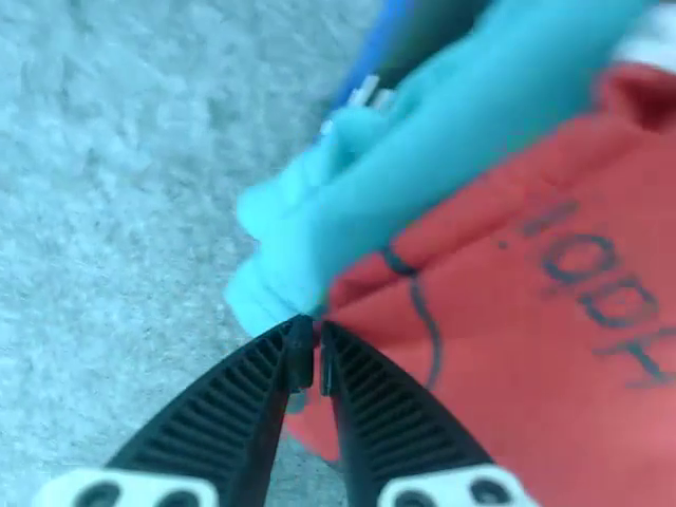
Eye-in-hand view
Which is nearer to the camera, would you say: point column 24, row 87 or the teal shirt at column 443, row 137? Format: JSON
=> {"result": "teal shirt at column 443, row 137"}
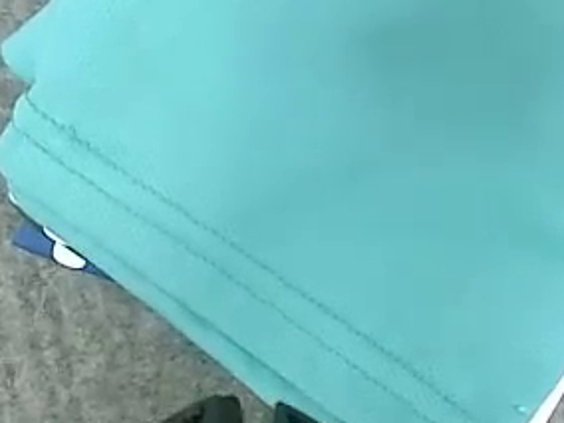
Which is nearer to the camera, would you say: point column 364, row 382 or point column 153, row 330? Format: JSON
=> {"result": "point column 364, row 382"}
